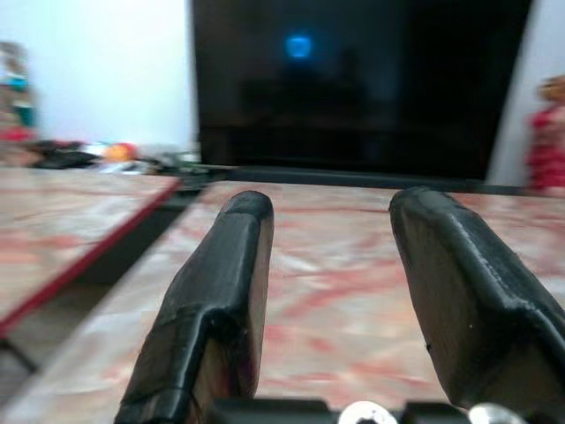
The z-distance from the camera to point (108,389) is 30.4 cm.
The actual distance between point (45,228) and point (552,280) is close to 77.3 cm.
The Euclidean distance from point (311,306) to point (320,196) measures 42.8 cm.
The estimated depth of point (348,315) from the camera is 39.8 cm.
In the comparison between point (552,280) and point (45,228), the closer to the camera is point (552,280).
